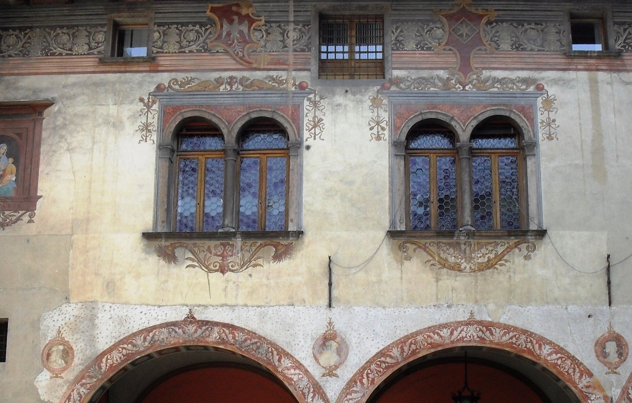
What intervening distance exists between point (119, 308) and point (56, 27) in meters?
4.17

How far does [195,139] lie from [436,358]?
15.4 feet

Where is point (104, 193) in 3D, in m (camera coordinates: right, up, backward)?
(-2.80, 0.11, -14.87)

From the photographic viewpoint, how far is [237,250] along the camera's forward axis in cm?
1456

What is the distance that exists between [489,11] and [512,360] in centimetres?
495

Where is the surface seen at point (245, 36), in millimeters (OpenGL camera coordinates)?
(-966, 2268, -15493)

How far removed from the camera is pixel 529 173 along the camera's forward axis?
14882mm

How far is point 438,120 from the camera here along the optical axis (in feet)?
49.8

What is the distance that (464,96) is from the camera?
15.2 metres

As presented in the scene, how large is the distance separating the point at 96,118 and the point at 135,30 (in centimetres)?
151

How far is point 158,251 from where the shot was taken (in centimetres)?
1457

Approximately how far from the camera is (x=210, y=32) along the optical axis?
15557mm

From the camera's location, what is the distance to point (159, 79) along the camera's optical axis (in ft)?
50.4

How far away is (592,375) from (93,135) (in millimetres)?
7186

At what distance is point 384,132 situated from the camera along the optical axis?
49.3 feet

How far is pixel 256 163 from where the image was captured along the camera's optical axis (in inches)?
601

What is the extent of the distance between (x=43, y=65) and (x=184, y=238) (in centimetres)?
324

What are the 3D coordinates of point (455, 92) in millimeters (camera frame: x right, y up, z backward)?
(1878, 1467, -15165)
